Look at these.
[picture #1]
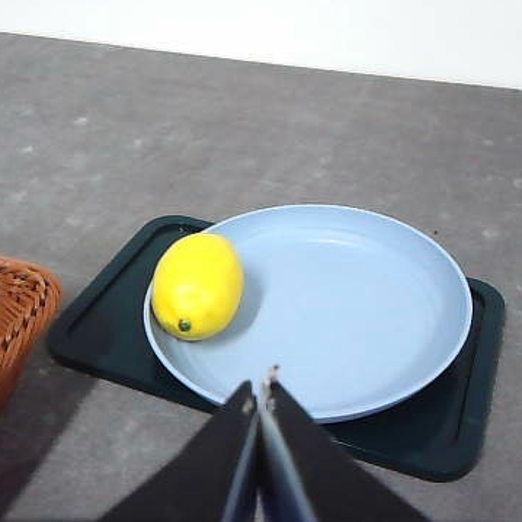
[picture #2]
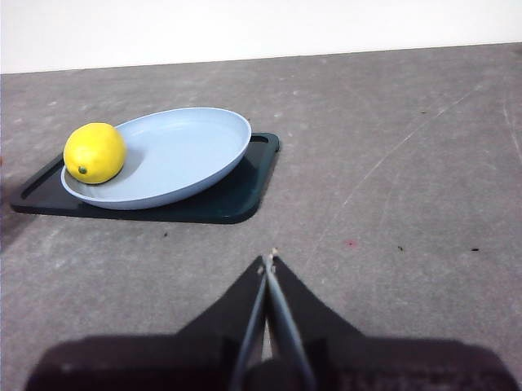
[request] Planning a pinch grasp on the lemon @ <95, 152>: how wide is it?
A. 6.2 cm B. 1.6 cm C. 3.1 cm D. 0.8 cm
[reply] A
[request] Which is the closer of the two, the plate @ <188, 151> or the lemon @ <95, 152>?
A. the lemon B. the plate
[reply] A
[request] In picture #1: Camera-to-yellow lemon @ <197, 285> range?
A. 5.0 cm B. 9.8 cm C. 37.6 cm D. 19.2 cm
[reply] C
